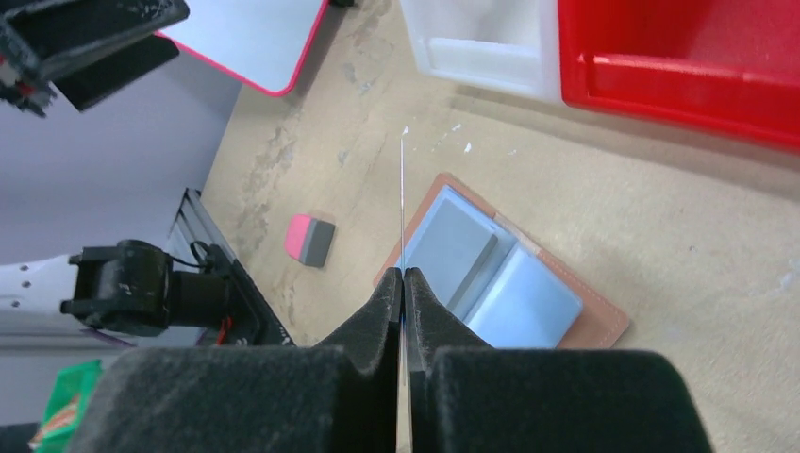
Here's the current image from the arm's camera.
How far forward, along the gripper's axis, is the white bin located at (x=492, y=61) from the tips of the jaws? Approx. 15.0 centimetres.
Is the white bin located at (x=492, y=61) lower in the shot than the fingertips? No.
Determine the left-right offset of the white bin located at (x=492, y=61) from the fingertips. Close to 5.2 centimetres right.
